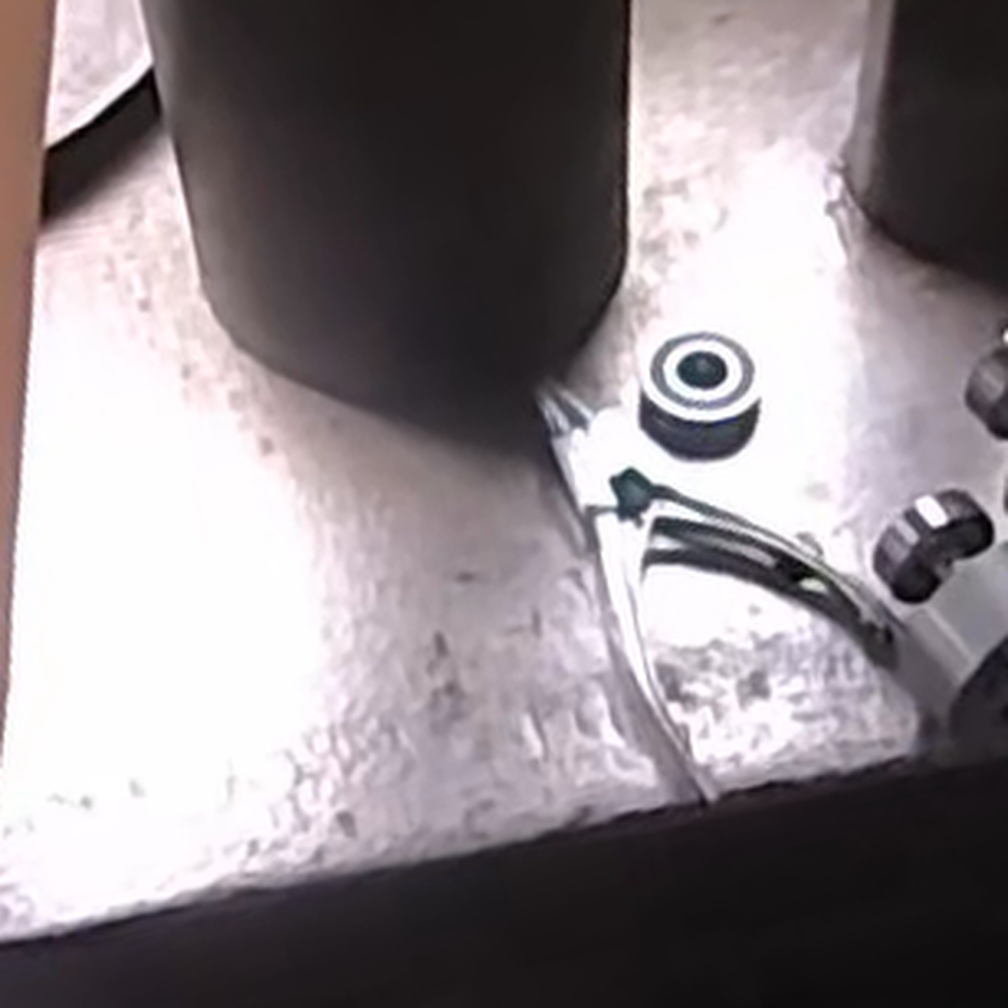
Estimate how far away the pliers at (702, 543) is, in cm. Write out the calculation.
Edge pixels: (542, 403), (884, 669)
Physical span across the line of sight ~ 11.5 cm
Apparent span = sqrt((884 - 542)**2 + (669 - 403)**2) = 433 px
Focal length ~ 2090 px
Depth = focal length * physical span / apparent span = 2090 * 11.5 / 433 = 55.5 cm
